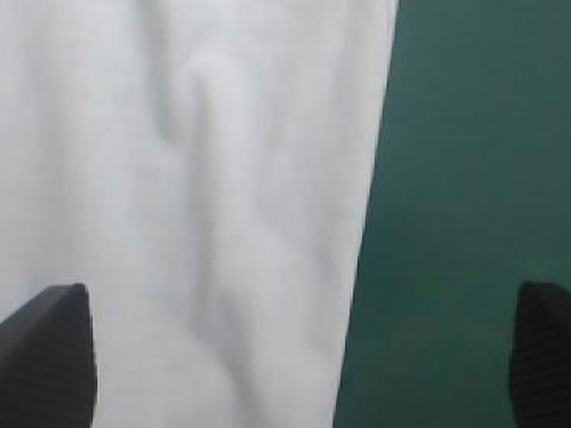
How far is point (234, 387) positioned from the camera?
24.9 cm

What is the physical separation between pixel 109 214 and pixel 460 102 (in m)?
0.118

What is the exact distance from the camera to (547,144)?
246mm

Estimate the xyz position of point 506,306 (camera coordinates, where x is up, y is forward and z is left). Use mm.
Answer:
(-29, 250, -71)

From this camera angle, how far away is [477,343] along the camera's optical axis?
0.822 ft

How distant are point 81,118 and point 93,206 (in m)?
0.028

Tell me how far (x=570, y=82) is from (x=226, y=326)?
0.445 feet

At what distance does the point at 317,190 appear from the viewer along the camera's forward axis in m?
0.246

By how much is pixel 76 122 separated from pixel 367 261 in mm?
103

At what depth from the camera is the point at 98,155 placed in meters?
0.243

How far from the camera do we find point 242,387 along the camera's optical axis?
0.817ft

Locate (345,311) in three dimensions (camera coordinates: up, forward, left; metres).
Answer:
(-0.031, 0.249, -0.019)

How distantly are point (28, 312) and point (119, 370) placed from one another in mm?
143

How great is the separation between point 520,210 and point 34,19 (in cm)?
16.7

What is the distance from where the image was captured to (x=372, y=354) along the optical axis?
0.820ft

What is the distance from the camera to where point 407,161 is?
0.246m

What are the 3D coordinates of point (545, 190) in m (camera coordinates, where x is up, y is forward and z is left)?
(0.008, 0.248, -0.084)

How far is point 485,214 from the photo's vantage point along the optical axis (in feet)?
0.813
